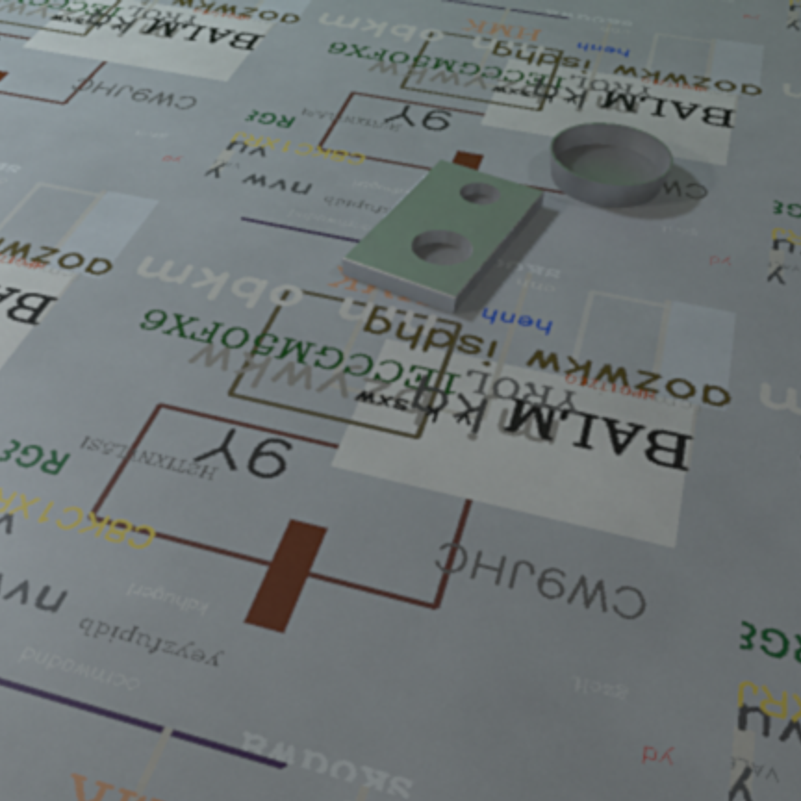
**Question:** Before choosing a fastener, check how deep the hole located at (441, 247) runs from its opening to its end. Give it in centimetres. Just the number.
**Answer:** 0.7

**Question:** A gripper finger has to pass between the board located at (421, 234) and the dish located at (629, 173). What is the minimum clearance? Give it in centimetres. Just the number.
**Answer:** 1.5

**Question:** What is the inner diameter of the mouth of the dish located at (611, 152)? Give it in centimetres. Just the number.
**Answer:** 5.6

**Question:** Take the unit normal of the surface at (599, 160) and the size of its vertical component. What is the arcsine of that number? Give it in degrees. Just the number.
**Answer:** 90

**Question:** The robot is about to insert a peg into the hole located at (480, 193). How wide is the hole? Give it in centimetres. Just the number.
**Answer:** 1.9

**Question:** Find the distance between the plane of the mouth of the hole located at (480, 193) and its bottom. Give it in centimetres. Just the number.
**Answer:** 0.6

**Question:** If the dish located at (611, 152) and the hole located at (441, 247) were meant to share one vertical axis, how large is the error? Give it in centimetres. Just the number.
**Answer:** 11.2

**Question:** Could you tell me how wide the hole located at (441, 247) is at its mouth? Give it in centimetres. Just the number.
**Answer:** 2.7

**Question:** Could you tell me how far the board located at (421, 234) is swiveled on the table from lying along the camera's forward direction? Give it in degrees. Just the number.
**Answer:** 24

